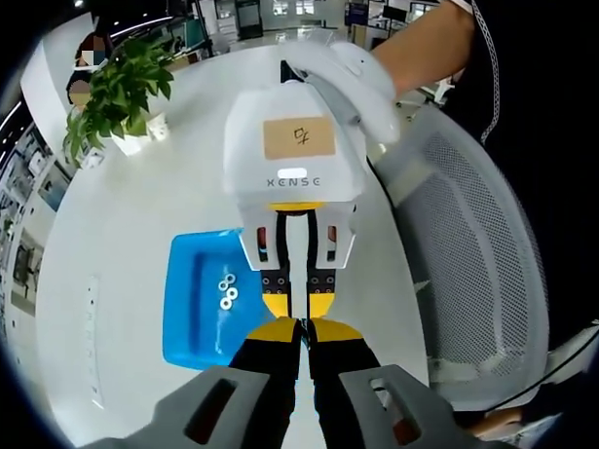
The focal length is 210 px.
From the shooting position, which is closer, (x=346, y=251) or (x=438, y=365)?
(x=346, y=251)

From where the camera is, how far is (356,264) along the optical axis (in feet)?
0.878

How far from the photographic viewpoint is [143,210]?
0.335m

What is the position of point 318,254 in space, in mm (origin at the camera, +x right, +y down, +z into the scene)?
(14, 22, 152)

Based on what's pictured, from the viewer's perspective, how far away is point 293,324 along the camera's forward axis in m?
0.106

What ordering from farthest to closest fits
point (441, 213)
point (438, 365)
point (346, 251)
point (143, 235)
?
point (143, 235) → point (441, 213) → point (438, 365) → point (346, 251)

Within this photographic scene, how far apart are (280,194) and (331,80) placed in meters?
0.050

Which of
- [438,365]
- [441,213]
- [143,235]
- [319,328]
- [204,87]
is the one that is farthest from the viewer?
[204,87]

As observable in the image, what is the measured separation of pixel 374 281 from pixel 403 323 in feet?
0.236

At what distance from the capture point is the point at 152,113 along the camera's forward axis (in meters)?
0.398

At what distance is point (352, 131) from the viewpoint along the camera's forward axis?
0.086 m

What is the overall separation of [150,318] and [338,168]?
333mm

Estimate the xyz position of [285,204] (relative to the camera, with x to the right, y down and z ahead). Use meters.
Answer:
(-0.006, -0.009, 0.087)

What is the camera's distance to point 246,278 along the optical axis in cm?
26.2

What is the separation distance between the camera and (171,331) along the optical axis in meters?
0.190

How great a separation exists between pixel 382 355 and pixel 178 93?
3.638 feet

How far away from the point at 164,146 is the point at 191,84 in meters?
0.556

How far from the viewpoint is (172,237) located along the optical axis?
301 millimetres

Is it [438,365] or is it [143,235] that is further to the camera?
[143,235]

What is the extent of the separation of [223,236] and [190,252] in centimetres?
7.4

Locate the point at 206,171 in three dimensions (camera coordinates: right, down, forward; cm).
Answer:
(-18.5, -10.5, 37.3)

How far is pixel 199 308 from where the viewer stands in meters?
0.240

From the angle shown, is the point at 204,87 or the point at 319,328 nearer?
the point at 319,328
